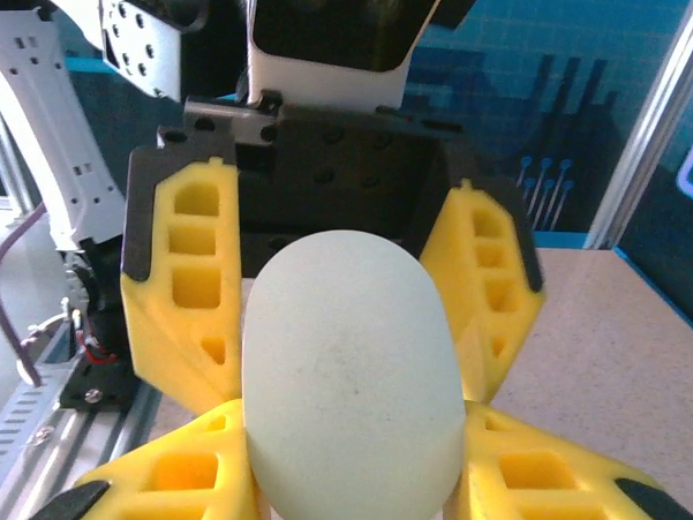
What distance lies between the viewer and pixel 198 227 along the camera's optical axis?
0.108m

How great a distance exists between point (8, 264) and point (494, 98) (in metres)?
0.766

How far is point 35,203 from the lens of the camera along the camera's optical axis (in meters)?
0.742

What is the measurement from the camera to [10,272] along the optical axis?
624 millimetres

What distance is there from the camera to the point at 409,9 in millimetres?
113

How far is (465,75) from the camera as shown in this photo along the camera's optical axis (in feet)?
2.288

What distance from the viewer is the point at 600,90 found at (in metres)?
0.721

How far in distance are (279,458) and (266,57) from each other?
0.112m

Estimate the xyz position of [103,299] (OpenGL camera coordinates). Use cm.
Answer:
(-23.4, -3.8, -43.5)

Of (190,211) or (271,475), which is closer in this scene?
(271,475)

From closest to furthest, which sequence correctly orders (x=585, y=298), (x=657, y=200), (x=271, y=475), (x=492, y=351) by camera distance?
(x=271, y=475) → (x=492, y=351) → (x=585, y=298) → (x=657, y=200)

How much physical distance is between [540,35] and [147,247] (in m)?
0.739

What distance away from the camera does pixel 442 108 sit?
724 mm

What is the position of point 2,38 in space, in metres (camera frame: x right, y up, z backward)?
(-0.266, 0.171, -0.351)

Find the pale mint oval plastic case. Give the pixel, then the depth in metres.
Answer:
[351, 329], 0.085 metres

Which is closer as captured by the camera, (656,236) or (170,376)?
(170,376)

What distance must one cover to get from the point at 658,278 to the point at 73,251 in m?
0.842

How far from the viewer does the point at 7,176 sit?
0.706 meters
